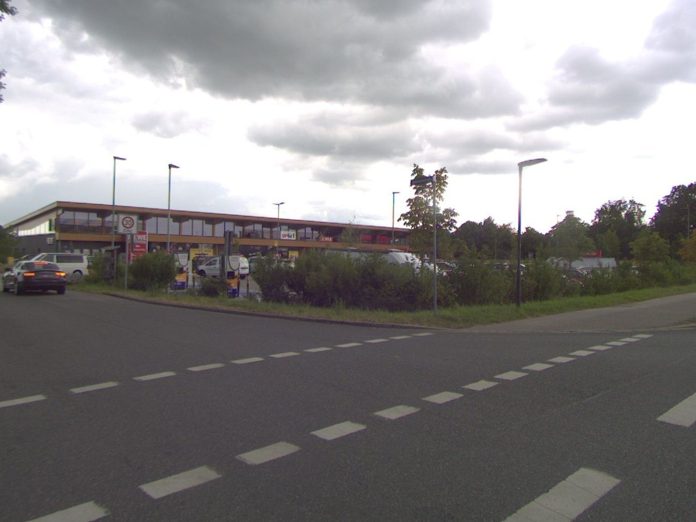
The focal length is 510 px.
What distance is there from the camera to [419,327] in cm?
1166

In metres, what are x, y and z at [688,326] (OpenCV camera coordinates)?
(7.17, 1.33, 11.13)

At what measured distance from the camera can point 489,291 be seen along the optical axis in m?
16.4

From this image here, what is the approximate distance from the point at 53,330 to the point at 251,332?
14.1 ft

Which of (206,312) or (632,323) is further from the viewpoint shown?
(206,312)

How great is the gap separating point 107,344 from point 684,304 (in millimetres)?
17370

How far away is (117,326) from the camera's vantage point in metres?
11.0

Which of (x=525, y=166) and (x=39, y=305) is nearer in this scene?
(x=525, y=166)

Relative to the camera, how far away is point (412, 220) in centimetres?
1842

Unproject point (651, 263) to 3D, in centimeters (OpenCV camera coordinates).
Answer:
(2003, 14, 3457)

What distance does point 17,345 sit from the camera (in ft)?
28.3

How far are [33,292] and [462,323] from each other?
61.8ft

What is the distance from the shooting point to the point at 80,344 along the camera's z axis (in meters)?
8.65

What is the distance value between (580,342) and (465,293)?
851cm

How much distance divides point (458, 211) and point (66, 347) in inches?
541

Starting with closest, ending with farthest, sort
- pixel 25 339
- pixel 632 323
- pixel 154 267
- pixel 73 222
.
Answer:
pixel 25 339
pixel 632 323
pixel 154 267
pixel 73 222

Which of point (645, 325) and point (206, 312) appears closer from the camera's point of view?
point (645, 325)

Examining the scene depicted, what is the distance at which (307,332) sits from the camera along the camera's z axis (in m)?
10.5

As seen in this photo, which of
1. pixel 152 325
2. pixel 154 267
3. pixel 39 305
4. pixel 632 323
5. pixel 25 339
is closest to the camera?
pixel 25 339

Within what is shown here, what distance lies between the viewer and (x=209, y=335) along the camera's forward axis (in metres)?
9.78

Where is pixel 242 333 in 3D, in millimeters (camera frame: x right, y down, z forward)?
(-2129, 1389, 10070)

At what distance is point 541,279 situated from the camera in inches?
842

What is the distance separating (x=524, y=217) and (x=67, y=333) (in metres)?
11.4
